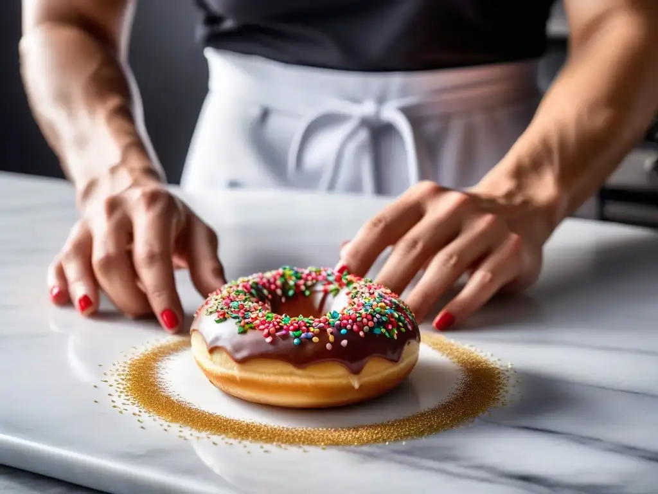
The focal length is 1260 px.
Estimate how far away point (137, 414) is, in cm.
60.3
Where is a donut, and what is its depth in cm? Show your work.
Pixel: (306, 343)
Endpoints: (190, 335), (419, 339)
Apparent span = √((419 − 190)² + (339 − 335)²) = 229 px
Real span ≈ 11.3 cm
Distance from the camera = focal length × real span ÷ apparent span = 1260 × 11.3 ÷ 229 = 62.2 cm
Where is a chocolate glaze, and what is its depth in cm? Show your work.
Pixel: (317, 350)
Endpoints: (192, 330), (419, 341)
Apparent span = √((419 − 192)² + (341 − 330)²) = 227 px
Real span ≈ 11.1 cm
Distance from the camera = focal length × real span ÷ apparent span = 1260 × 11.1 ÷ 227 = 61.6 cm
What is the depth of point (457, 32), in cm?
92.0
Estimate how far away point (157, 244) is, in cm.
72.5
